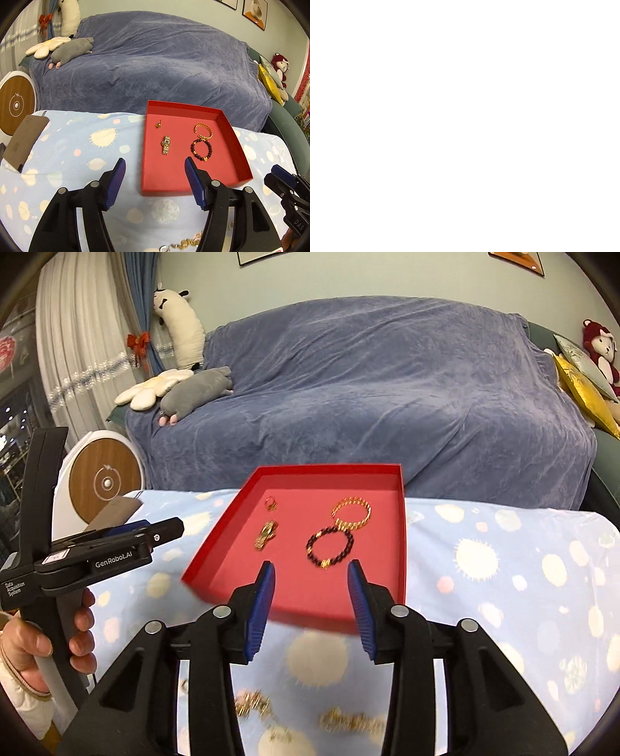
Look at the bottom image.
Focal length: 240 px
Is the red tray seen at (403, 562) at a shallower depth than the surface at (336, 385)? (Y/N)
Y.
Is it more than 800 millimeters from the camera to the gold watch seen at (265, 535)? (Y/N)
N.
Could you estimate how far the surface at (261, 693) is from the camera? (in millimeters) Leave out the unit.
171
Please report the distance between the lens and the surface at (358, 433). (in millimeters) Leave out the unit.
714
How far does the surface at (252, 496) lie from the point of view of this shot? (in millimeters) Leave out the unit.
387
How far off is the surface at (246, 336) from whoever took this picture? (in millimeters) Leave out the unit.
1163
